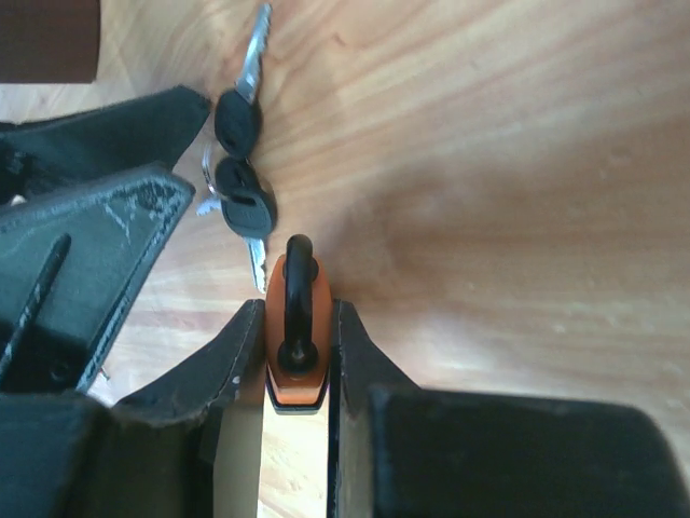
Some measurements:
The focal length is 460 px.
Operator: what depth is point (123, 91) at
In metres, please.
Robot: It's about 0.229 m away.
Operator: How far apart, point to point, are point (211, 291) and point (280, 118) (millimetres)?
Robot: roughly 122 mm
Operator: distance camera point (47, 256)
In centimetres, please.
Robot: I'd estimate 11.9 cm.
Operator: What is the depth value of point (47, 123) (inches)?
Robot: Around 6.7 in.
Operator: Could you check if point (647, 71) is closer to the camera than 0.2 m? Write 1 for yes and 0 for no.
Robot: 1
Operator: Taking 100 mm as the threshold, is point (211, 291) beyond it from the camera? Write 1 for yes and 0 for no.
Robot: 1
